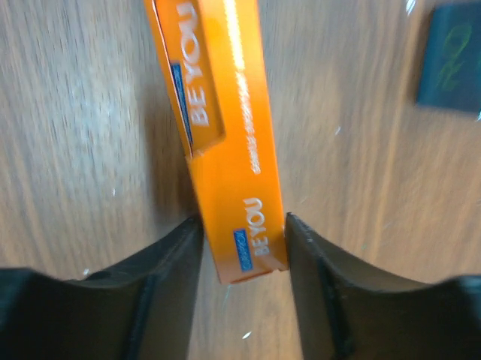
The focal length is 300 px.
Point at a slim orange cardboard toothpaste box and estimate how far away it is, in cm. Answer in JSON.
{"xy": [207, 40], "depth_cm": 9.4}
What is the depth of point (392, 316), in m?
0.046
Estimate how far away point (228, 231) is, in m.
0.123
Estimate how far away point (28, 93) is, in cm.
11.8
